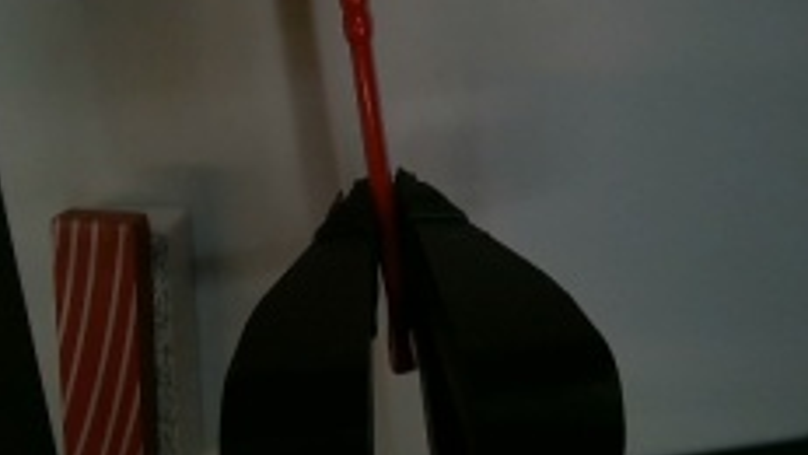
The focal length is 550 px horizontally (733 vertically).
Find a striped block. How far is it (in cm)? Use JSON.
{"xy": [99, 257], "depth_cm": 15.0}
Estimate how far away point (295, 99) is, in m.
0.17
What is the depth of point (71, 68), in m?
0.17
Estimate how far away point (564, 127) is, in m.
0.17
